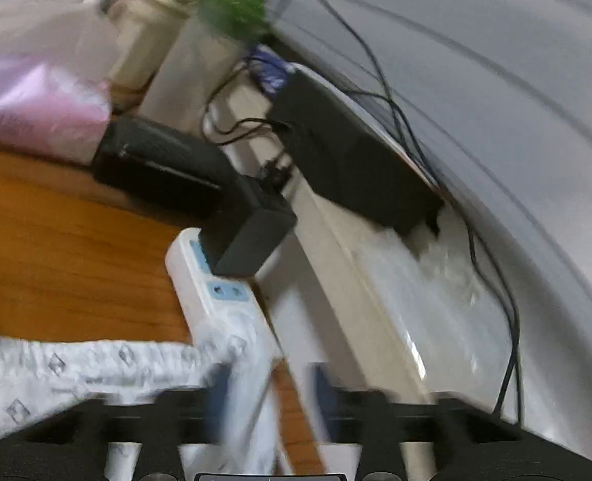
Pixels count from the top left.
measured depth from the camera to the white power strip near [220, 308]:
0.25 m
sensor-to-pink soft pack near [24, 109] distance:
0.24 m
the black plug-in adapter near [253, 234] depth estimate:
0.26 m
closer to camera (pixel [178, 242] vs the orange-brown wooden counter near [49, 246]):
The orange-brown wooden counter near [49, 246]
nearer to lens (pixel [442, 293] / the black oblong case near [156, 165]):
Pixel [442, 293]
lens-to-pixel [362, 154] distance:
0.26 m
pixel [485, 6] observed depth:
0.31 m
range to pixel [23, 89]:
0.24 m
